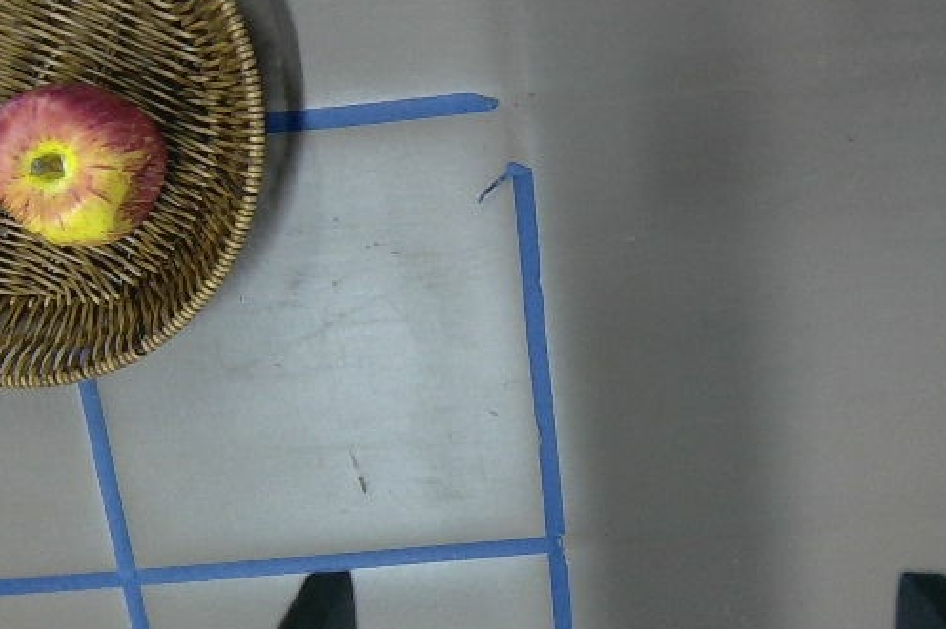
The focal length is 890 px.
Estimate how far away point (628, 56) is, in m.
0.419
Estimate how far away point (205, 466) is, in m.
0.472
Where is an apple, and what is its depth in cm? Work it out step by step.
Position in the image: (73, 159)
Opposite edges: (36, 232), (106, 93)
Apparent span = sqrt((106 - 36)^2 + (232 - 93)^2) = 156 px
Real span ≈ 6.5 cm
Distance from the camera = focal length * real span / apparent span = 890 * 6.5 / 156 = 37.1 cm
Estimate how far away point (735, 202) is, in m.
0.436
